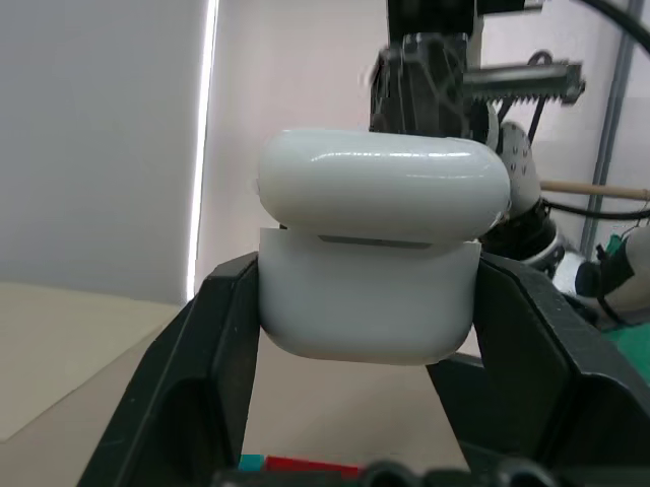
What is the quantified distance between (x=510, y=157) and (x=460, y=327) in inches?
8.83

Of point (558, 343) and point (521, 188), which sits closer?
point (558, 343)

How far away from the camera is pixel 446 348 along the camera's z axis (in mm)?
89

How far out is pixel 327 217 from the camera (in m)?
0.079

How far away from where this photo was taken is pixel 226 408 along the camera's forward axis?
6.5 centimetres

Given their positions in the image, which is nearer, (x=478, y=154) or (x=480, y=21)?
(x=478, y=154)

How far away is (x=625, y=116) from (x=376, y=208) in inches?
43.67

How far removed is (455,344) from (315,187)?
0.048 m

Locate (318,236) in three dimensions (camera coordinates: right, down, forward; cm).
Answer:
(-0.2, -0.2, 8.8)

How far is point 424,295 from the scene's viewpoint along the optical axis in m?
0.088

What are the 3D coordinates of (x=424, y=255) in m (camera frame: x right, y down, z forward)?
(0.021, 0.002, 0.087)

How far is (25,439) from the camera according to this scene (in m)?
0.358

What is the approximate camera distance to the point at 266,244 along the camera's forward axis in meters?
0.090

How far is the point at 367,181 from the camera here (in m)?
0.076

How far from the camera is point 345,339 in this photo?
0.294 feet

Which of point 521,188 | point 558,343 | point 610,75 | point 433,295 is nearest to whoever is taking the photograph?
point 558,343

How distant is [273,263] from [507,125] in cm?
24.4

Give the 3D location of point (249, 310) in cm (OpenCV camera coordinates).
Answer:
(-1.7, 1.4, 8.7)

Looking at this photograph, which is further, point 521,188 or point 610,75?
point 610,75

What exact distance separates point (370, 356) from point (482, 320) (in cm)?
2.7

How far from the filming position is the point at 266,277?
3.58 inches

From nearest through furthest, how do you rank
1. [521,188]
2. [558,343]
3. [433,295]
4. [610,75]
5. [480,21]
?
1. [558,343]
2. [433,295]
3. [480,21]
4. [521,188]
5. [610,75]

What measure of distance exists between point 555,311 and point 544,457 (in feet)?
0.080
